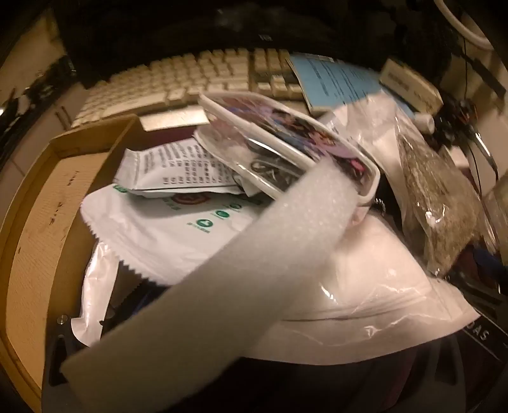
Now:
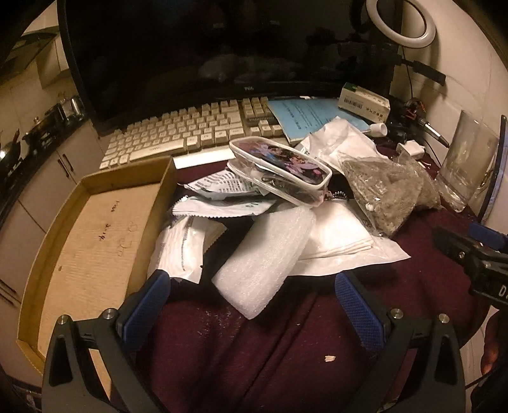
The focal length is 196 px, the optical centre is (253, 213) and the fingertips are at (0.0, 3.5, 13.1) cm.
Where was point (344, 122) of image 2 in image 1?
[390, 100]
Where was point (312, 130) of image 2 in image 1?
[345, 100]
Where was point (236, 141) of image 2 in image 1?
[219, 95]
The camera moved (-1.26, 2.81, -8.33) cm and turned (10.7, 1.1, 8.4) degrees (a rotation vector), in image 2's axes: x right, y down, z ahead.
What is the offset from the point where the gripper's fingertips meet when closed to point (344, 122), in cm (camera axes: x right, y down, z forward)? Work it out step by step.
Match in image 1: (390, 100)
Lens distortion: too large to triangulate
Estimated depth: about 23.5 cm
Right of the camera: about 12.9 cm
Down from the camera: about -13.0 cm
Offset = (right, down, depth) - fingertips = (12.9, -13.0, 23.5) - (0.0, 3.5, 13.1) = (12.9, -16.5, 10.4) cm
Would closing now pinch that exact spot? no
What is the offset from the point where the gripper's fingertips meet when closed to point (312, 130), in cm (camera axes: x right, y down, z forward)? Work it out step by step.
Match in image 1: (345, 100)
Lens distortion: too large to triangulate
Estimated depth: about 28.8 cm
Right of the camera: about 9.5 cm
Down from the camera: about -13.6 cm
Offset = (right, down, depth) - fingertips = (9.5, -13.6, 28.8) - (0.0, 3.5, 13.1) = (9.5, -17.1, 15.7) cm
Would closing now pinch that exact spot? no
